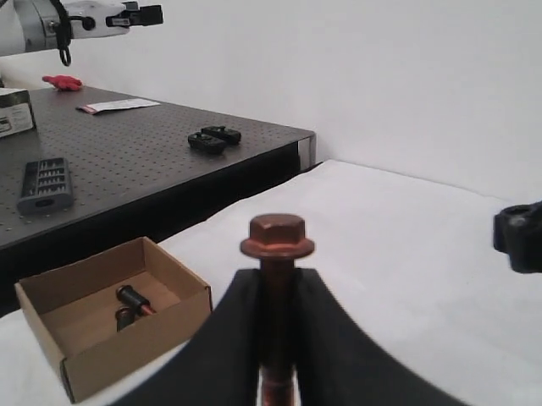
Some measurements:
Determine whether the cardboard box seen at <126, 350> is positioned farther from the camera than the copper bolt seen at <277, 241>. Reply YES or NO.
YES

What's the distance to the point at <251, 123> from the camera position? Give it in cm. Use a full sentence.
The point at <251, 123> lies at roughly 106.0 cm from the camera.

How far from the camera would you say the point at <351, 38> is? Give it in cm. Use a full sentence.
Relative to the camera, the point at <351, 38> sits at a depth of 83.6 cm.

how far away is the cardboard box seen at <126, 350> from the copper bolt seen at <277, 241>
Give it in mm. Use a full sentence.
The straight-line distance between the copper bolt seen at <277, 241> and the cardboard box seen at <126, 350> is 341 mm.

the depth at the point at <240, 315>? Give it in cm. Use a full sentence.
The point at <240, 315> is at a depth of 8.8 cm.

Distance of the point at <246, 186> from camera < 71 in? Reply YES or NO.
YES

